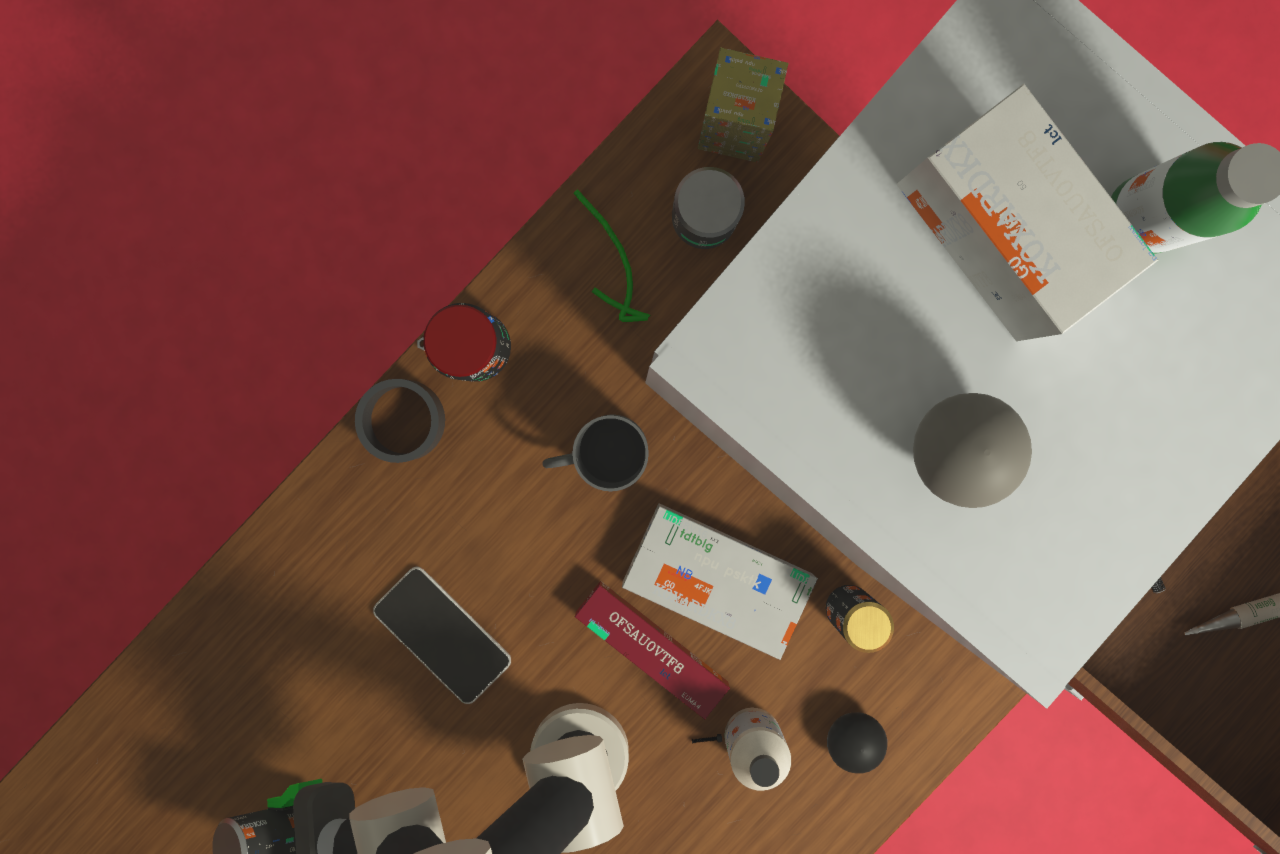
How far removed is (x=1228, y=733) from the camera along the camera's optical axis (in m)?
0.948

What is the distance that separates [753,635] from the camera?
4.667 feet

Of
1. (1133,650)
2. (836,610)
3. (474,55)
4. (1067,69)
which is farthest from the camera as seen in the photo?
(474,55)

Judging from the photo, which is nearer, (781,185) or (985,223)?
(985,223)

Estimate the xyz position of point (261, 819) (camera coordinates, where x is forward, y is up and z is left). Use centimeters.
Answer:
(136.3, -41.5, 40.0)

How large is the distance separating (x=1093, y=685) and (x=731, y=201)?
68.5 cm

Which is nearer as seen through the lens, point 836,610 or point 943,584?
point 943,584

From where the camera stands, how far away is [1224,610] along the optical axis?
37.24 inches

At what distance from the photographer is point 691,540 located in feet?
4.660

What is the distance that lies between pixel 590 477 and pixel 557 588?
0.472ft

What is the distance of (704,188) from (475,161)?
821 mm

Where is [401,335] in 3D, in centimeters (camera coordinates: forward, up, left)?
(208.2, 14.8, 38.5)

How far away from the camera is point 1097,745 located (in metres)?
2.095

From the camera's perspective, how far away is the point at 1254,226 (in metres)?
0.778

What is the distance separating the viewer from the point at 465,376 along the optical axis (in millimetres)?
1337

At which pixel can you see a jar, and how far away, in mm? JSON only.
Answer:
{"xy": [466, 343], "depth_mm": 1324}

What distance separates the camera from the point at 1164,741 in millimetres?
831

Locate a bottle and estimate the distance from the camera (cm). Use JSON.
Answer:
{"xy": [757, 749], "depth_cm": 134.6}

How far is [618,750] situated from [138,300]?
1.164 metres
